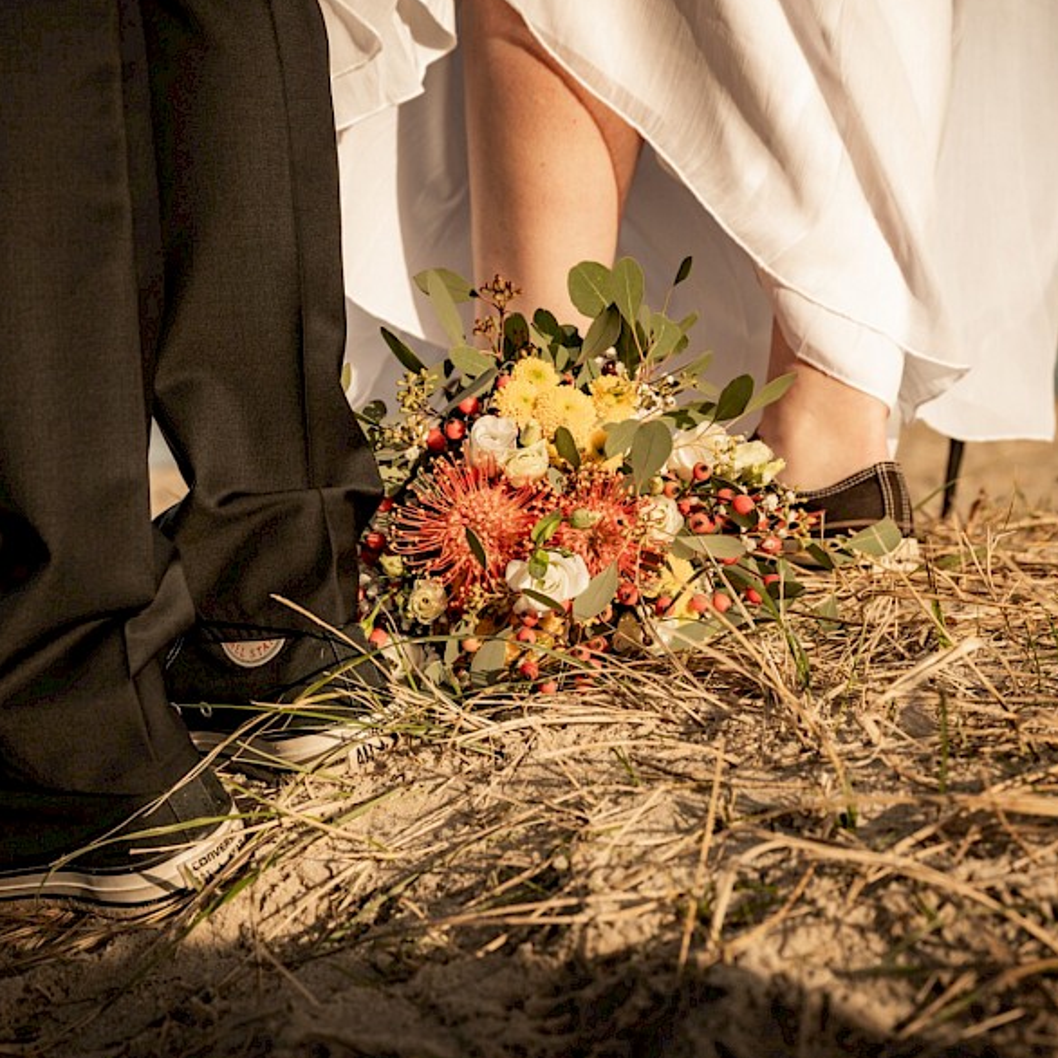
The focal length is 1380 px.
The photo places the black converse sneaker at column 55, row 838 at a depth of 95.8 cm.
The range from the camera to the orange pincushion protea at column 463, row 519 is 112.2 cm.
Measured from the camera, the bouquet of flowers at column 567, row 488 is 115.6 cm away.
